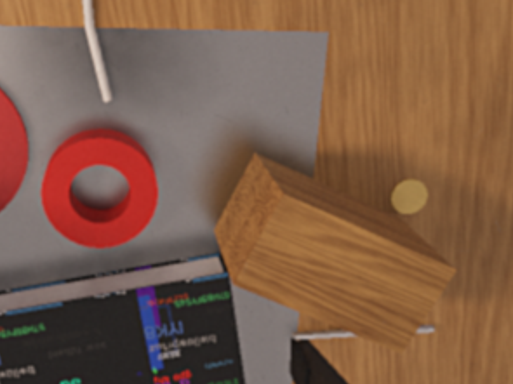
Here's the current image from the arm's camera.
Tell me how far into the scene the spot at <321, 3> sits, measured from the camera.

It's 13.7in away.

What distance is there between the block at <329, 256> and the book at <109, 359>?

Somewhere around 5.3in.

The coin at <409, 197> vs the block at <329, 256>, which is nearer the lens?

I'd say the block.

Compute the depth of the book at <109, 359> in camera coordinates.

Roughly 14.4in.

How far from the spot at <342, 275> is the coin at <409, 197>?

I'd say 3.4in.

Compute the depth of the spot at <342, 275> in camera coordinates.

Maybe 13.0in.

